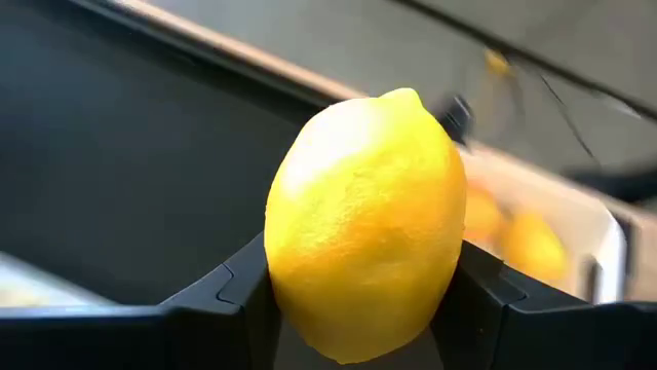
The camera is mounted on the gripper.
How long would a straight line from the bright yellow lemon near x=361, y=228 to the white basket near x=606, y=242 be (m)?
0.356 metres.
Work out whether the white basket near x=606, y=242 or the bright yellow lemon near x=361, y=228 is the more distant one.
The white basket.
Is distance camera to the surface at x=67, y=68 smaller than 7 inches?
No.
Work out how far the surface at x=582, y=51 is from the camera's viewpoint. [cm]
150.8 centimetres.
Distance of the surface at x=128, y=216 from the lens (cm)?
31.2 centimetres.
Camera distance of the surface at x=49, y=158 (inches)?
12.5 inches.
